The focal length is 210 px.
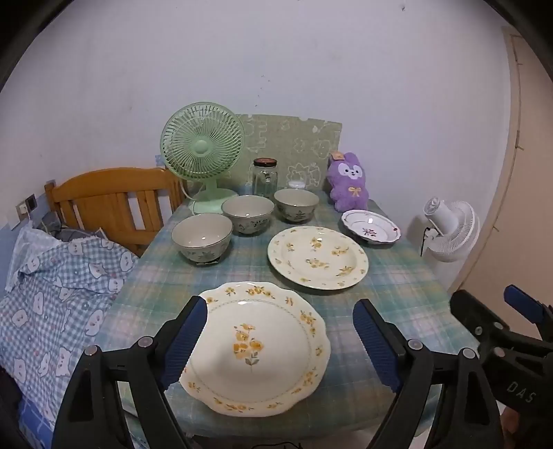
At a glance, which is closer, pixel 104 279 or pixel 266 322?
pixel 266 322

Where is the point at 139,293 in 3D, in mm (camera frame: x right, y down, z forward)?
(-265, 100, 333)

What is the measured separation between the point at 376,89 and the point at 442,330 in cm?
76.7

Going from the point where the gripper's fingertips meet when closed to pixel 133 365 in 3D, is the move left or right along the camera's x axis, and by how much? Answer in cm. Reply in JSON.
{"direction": "left", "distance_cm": 5.3}

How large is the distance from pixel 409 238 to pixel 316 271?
786 mm

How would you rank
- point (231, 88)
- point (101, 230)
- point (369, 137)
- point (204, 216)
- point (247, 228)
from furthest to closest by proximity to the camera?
point (101, 230)
point (369, 137)
point (231, 88)
point (247, 228)
point (204, 216)

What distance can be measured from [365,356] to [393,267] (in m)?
0.251

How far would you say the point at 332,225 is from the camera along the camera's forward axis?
23.26 inches

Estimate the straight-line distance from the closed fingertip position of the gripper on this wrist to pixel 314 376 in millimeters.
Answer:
161

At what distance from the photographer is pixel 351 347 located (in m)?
0.283

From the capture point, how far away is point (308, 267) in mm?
425

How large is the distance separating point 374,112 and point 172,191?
80.9 cm

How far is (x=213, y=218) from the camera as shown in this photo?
1.457 feet

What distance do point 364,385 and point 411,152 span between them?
0.848 meters

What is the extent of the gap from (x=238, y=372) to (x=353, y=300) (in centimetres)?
23.6

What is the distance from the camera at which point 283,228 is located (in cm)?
55.9

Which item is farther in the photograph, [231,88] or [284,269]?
[231,88]

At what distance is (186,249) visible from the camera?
354 millimetres

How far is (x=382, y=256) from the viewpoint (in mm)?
482

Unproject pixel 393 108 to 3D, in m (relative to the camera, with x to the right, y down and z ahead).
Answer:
(0.432, -0.498, 0.598)

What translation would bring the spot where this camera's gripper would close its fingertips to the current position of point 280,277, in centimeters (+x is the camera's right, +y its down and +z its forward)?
(0.4, 3.6, 27.6)

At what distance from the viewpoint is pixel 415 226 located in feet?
2.935

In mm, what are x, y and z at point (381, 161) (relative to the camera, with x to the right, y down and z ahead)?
(403, -311, 723)

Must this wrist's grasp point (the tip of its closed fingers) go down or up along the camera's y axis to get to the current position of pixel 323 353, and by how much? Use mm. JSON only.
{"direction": "down", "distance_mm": 111}

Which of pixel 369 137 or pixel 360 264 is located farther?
pixel 369 137

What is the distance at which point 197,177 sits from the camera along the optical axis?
519 millimetres

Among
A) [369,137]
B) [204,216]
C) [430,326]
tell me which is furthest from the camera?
[369,137]
